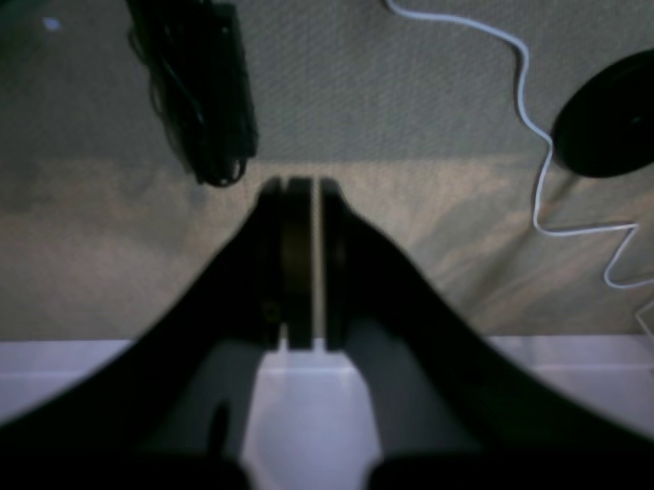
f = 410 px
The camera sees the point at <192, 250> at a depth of 83 centimeters.
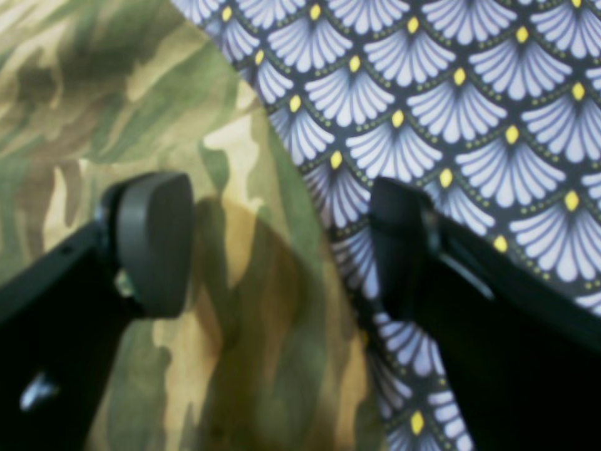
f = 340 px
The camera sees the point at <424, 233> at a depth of 8 centimeters.
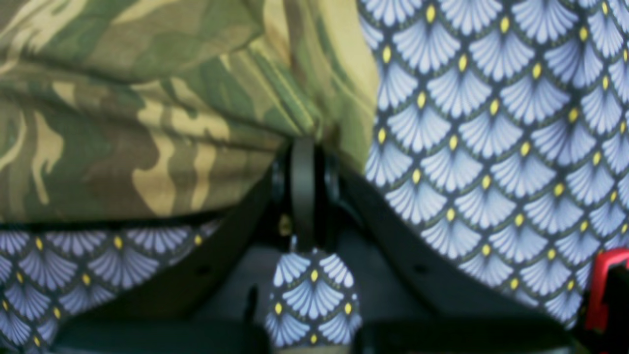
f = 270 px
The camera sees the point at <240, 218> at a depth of 8 centimeters.
